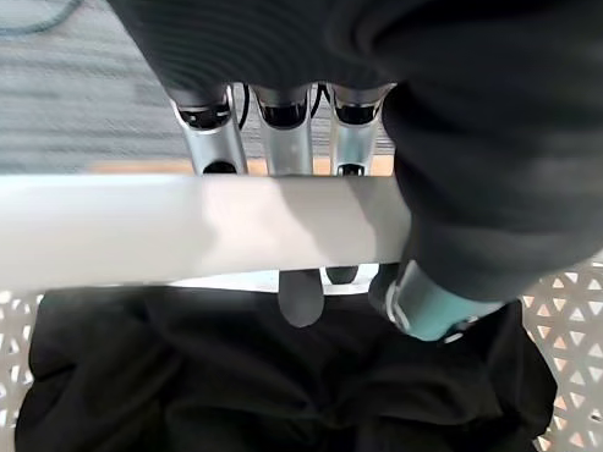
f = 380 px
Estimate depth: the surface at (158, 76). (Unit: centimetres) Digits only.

9.0

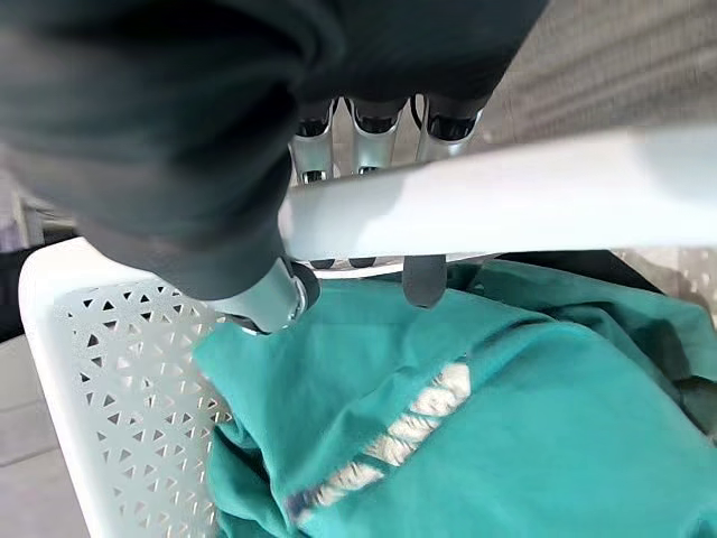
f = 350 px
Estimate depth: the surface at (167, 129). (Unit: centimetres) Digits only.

4.0

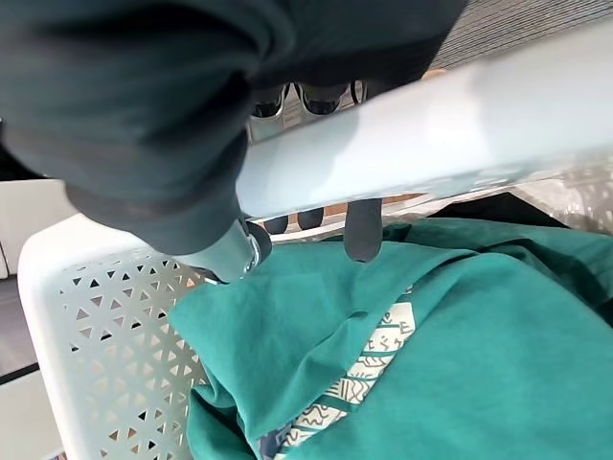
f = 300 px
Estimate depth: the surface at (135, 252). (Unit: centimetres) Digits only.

12.7

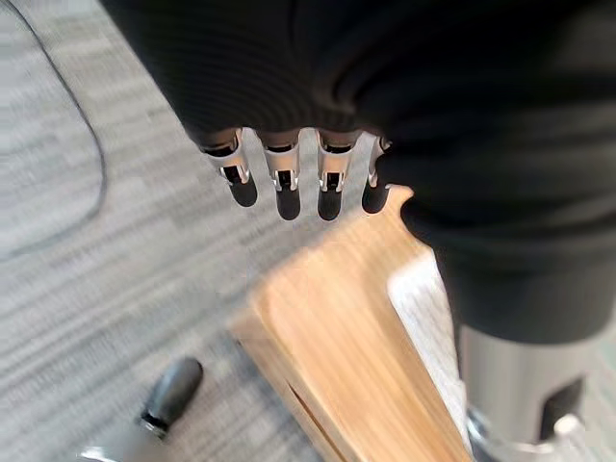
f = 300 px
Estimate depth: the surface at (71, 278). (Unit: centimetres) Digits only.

50.6

